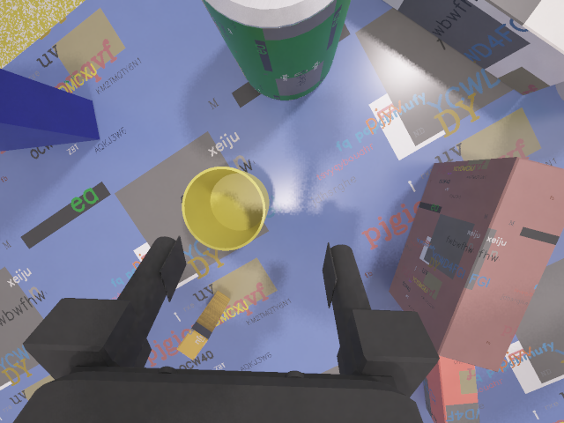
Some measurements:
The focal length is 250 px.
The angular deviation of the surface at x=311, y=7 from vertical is 45°.
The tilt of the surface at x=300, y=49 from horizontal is 90°.
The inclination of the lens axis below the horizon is 81°.
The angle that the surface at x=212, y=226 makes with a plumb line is 4°.
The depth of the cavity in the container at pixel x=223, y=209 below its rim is 0.044 m.
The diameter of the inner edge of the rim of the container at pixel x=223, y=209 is 0.055 m.
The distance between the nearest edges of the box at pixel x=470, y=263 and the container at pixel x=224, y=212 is 0.116 m.
